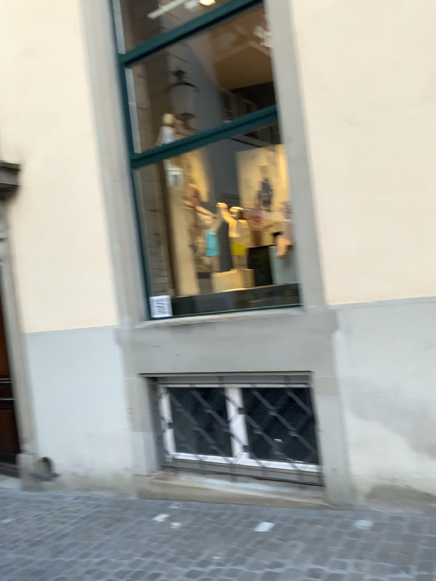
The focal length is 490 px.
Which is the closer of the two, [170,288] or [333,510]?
[333,510]

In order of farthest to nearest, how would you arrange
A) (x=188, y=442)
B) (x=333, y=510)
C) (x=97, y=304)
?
(x=97, y=304) > (x=188, y=442) > (x=333, y=510)

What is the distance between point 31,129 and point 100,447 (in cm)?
302

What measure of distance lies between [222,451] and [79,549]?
1181 millimetres

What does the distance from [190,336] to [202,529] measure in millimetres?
1319

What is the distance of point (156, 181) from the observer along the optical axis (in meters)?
4.57

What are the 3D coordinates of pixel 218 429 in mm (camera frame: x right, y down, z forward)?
(8, 1144, 3830)

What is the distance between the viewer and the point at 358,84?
2.89 meters

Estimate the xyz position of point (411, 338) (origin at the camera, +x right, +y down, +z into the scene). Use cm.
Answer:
(111, 31, 279)

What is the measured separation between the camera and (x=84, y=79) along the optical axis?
419cm

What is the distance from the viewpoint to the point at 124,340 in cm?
405

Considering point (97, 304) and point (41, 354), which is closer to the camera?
point (97, 304)

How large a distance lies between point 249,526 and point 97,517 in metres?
1.31

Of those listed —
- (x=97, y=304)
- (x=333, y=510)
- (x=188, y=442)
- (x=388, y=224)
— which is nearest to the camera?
(x=388, y=224)

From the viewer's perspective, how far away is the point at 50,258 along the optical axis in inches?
180

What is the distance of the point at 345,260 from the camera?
2.99 meters

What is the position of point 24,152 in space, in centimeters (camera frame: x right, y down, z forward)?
(-186, -128, 469)

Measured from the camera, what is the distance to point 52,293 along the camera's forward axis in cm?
458

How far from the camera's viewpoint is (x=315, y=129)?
3053 mm

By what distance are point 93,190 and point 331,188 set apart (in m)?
2.17

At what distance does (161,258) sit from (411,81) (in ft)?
8.55

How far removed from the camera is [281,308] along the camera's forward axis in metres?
3.96

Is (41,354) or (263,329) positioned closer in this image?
(263,329)
